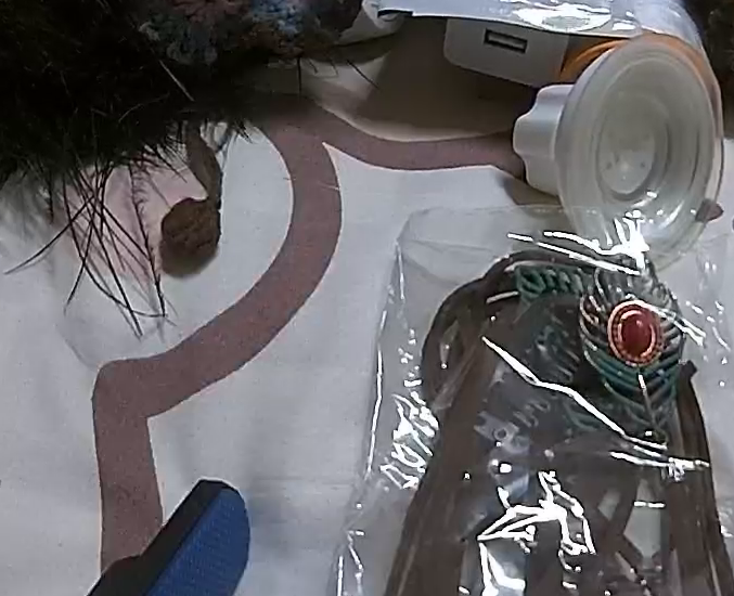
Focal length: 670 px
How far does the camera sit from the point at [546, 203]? 0.167 meters
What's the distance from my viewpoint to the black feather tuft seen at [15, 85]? 0.166 meters
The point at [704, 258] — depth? 0.152 meters
